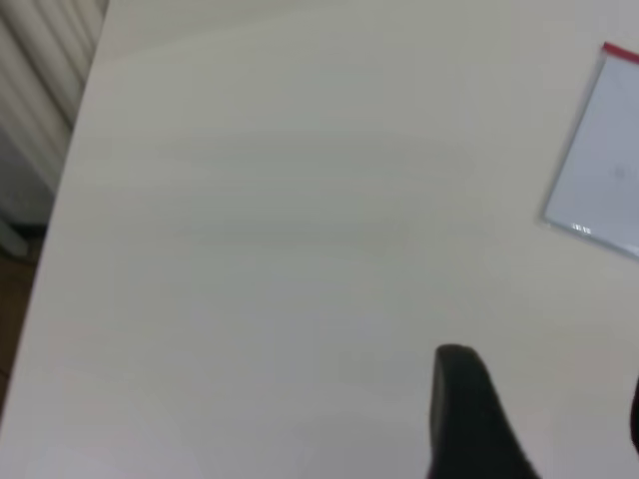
I'd like to know the distance between the spot at pixel (419, 168) and the bag at (603, 161).
7.0 in.
which one closer to camera, the spot at pixel (133, 425) or the spot at pixel (268, 18)?
The spot at pixel (133, 425).
quick q: the spot at pixel (65, 54) farther from cam than the spot at pixel (123, 245)? Return a boolean.
True
How far back from the lens is the bag at (603, 161)?
23.6 in.
